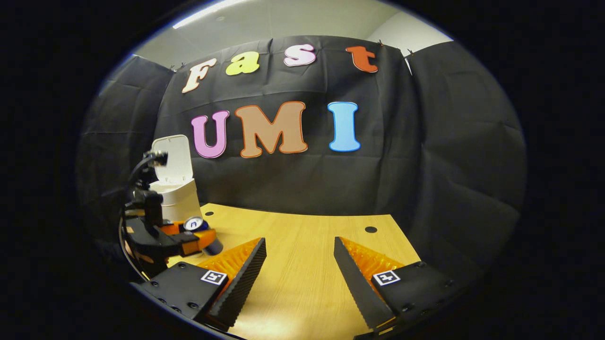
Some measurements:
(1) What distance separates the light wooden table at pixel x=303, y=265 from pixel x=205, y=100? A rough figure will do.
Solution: About 104 centimetres apart.
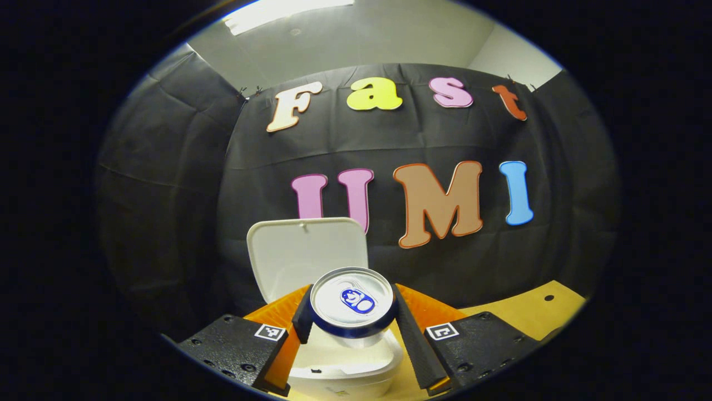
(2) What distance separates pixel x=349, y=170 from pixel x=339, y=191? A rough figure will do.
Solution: About 9 centimetres apart.
